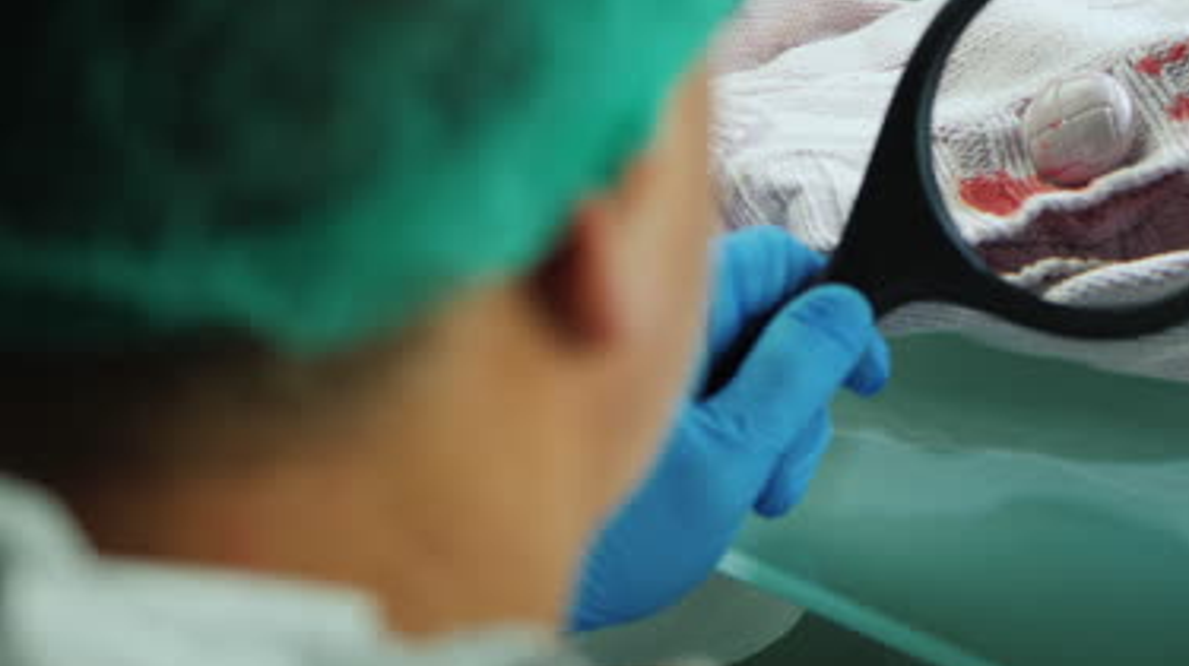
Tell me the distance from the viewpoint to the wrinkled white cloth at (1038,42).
About 61.5 cm.

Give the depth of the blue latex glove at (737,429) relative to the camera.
About 52.5 cm.

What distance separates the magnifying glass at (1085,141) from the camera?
About 59.5 cm.

